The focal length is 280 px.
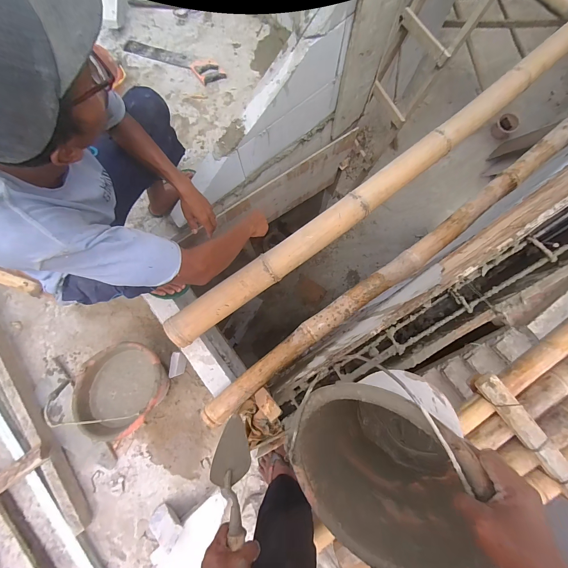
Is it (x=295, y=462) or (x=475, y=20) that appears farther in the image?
(x=475, y=20)

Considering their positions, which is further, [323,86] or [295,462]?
[323,86]

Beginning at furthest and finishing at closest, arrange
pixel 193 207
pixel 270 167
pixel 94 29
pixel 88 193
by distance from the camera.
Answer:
1. pixel 270 167
2. pixel 193 207
3. pixel 88 193
4. pixel 94 29

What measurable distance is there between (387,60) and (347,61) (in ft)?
3.50

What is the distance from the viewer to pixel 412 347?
63.7 centimetres

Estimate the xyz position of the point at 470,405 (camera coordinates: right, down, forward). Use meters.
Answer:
(0.561, 0.365, 0.843)

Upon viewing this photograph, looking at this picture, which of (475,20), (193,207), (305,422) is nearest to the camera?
(305,422)

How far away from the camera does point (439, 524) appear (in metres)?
0.42

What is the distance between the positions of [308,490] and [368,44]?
126.4 centimetres

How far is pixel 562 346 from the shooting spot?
0.80 meters

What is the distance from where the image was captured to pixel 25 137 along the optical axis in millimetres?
324

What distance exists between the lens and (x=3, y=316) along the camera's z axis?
1130 millimetres

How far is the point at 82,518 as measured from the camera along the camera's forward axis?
955 mm

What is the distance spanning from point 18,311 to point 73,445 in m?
0.56

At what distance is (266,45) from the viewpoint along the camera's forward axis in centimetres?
127.9

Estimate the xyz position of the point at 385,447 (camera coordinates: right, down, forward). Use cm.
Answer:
(20.8, 33.7, 57.7)

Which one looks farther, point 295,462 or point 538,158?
point 538,158

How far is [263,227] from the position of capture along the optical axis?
2.820ft

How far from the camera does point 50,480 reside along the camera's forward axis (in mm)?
934

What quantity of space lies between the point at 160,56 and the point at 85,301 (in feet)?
3.97

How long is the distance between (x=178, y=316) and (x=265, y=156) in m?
0.71

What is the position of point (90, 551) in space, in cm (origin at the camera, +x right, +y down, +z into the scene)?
(-63.1, 87.4, 91.9)

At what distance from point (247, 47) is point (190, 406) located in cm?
157.2
